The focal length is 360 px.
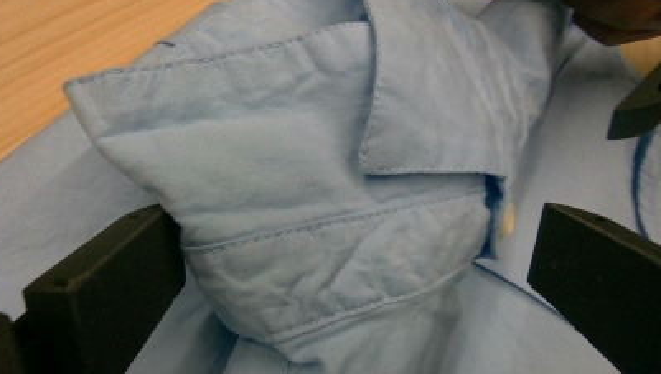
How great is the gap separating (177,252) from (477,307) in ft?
0.370

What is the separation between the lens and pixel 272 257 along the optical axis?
85 mm

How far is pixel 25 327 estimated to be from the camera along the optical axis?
0.055m

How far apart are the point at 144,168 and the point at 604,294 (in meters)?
0.092

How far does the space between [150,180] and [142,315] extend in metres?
0.029

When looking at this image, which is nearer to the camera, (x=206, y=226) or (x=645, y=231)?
(x=206, y=226)

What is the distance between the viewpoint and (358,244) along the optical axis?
89mm

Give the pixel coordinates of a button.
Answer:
[508,218]

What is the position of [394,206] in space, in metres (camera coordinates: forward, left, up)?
(0.091, -0.016, -0.005)

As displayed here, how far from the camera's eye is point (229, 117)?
0.082 m

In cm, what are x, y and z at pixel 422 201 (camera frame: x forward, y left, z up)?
(9.3, -2.4, -0.4)

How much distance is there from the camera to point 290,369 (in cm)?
9.7

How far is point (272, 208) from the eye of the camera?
84 mm

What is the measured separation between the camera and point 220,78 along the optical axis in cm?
8.0

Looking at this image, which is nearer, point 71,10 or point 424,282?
point 424,282

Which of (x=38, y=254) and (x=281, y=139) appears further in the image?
(x=38, y=254)

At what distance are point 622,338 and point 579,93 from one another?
0.204 metres

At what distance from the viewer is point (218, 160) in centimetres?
8.1
